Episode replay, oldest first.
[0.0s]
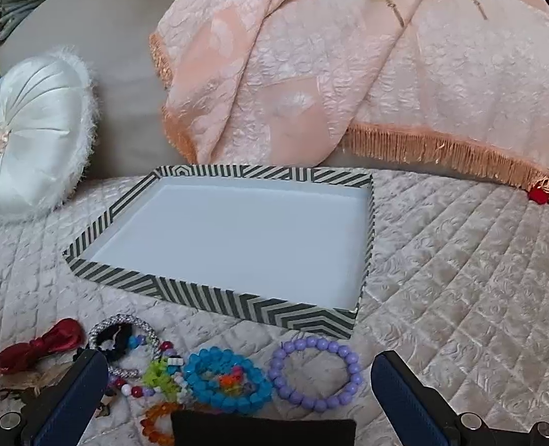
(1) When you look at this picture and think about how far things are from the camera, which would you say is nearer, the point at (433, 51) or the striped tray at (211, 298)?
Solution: the striped tray at (211, 298)
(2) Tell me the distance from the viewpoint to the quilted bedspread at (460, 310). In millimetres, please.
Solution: ~246 mm
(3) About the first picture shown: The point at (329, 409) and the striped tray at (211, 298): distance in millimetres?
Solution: ~132 mm
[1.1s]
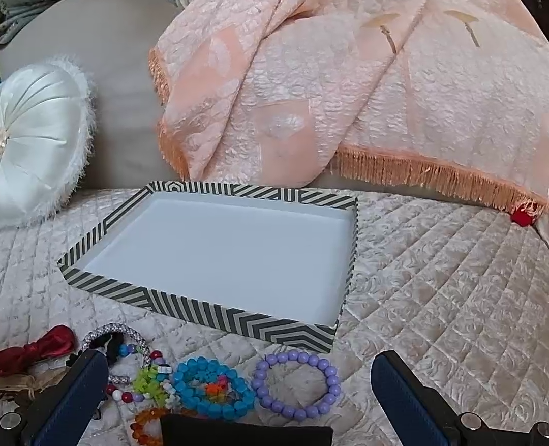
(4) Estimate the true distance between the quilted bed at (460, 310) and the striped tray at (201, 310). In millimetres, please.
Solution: ~265 mm
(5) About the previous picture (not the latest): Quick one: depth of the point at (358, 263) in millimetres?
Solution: ~303 mm
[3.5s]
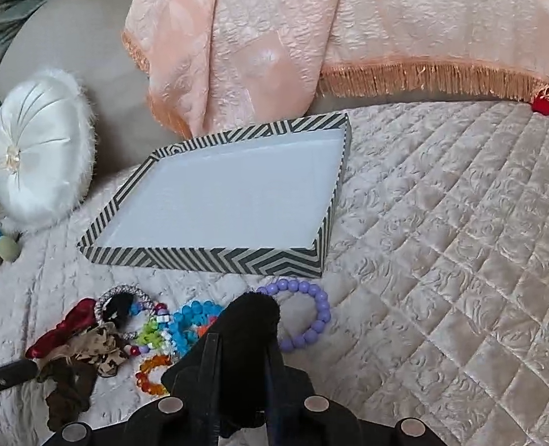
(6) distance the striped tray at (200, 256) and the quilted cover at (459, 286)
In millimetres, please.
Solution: ~219 mm
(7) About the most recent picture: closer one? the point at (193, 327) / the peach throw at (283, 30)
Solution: the point at (193, 327)
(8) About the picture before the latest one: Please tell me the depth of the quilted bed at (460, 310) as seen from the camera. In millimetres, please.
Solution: ~282 mm
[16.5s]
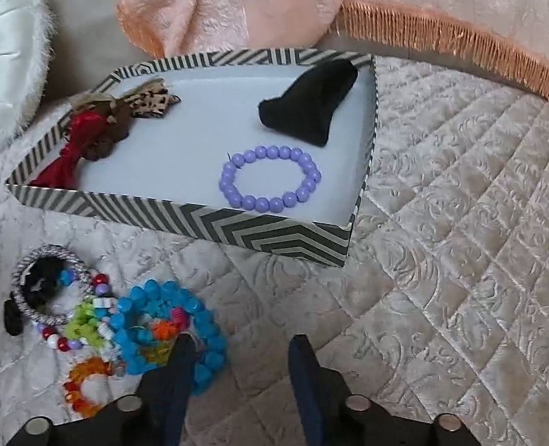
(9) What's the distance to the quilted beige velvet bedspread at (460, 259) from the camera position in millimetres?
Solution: ~166 mm
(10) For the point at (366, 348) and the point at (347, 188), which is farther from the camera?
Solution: the point at (347, 188)
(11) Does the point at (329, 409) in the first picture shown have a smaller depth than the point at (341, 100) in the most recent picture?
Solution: yes
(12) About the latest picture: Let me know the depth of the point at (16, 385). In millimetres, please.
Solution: ~133 mm
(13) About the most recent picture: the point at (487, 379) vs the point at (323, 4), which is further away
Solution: the point at (323, 4)
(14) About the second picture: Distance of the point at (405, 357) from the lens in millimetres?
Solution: ~241 mm
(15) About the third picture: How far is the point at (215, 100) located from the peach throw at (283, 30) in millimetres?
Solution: ~177 mm
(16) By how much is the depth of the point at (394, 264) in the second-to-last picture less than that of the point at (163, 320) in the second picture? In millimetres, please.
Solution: 52 mm
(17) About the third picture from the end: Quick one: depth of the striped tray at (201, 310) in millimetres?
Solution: ~263 mm
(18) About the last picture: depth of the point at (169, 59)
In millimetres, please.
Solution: ~336 mm
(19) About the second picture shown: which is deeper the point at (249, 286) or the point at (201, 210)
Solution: the point at (201, 210)
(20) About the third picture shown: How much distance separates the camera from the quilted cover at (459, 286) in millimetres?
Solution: ~200 mm
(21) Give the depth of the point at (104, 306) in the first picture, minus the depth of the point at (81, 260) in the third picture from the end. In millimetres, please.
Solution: -65 mm
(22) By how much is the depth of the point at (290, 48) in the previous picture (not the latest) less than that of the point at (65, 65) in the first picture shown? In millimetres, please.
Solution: 68 mm
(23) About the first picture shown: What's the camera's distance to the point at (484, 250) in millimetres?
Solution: ~309 mm
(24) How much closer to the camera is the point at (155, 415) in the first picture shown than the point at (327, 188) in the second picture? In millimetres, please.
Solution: 346 mm
